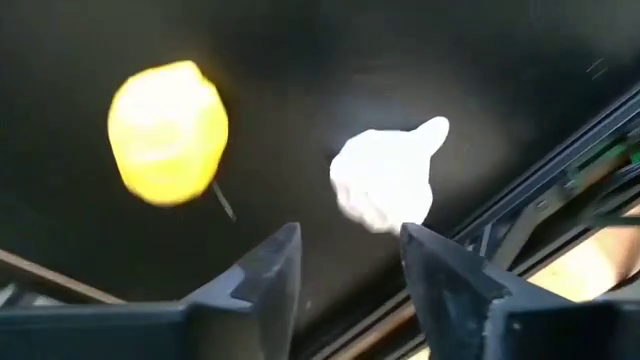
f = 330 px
(1) How far is the spot at (560,148) to the spot at (513,53)?
Options: 13.4 centimeters | 7.7 centimeters
Solution: 7.7 centimeters
(2) Pick the farther one: the spot at (148,61) or the spot at (48,201).
Options: the spot at (48,201) | the spot at (148,61)
Solution: the spot at (48,201)
(3) What distance is the spot at (482,272) from the camera at?
Options: 3.6 centimeters | 7.0 centimeters
Solution: 7.0 centimeters
(4) Which of these is closer to the viewer: the spot at (560,148) or the spot at (445,38)?
Options: the spot at (445,38) | the spot at (560,148)
Solution: the spot at (445,38)
(5) How far is the spot at (482,272) to the spot at (48,201)?
Options: 24.1 centimeters | 17.0 centimeters | 12.0 centimeters
Solution: 24.1 centimeters
(6) How far from the camera would you say the spot at (513,53) is?
Options: 13.1 centimeters | 18.3 centimeters
Solution: 18.3 centimeters
